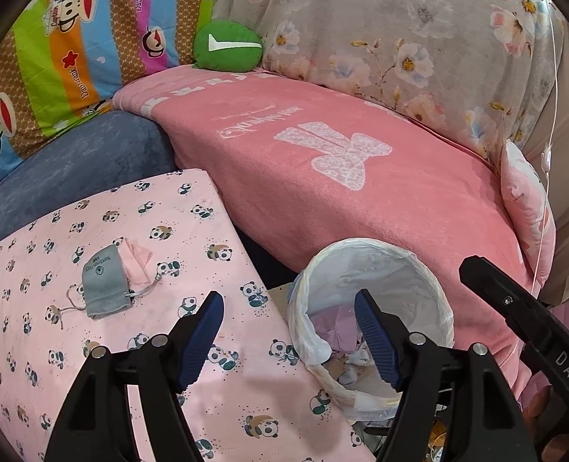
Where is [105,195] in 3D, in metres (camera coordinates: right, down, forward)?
(-0.348, -0.069, 0.352)

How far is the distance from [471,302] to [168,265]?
48.8cm

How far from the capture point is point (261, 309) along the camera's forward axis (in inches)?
10.58

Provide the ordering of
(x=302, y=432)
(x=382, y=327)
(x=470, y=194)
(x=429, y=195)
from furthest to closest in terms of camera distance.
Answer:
(x=470, y=194) → (x=429, y=195) → (x=302, y=432) → (x=382, y=327)

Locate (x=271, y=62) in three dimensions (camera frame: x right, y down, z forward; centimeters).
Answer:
(-7.1, -83.6, 93.1)

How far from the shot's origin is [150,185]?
38.6 cm

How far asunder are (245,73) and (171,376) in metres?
1.124

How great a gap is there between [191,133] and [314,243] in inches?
15.43

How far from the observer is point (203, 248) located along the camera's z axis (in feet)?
1.031

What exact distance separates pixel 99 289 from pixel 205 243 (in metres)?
0.171

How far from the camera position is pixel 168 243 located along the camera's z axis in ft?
1.013

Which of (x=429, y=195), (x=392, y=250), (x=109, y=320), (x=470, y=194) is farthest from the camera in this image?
(x=470, y=194)

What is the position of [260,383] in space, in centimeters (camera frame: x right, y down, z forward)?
(-2.6, 16.2, 20.9)

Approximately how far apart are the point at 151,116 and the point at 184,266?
0.570 m

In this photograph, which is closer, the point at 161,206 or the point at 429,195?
the point at 161,206

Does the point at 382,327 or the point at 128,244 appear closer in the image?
the point at 382,327

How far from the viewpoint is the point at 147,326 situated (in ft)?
0.740

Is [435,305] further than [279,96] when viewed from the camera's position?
No

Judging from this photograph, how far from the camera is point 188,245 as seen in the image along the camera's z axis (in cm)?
31.4

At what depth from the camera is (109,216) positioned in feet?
1.051

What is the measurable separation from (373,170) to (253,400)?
1.467ft

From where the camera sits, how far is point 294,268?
512 millimetres

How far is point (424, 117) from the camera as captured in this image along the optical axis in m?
0.716
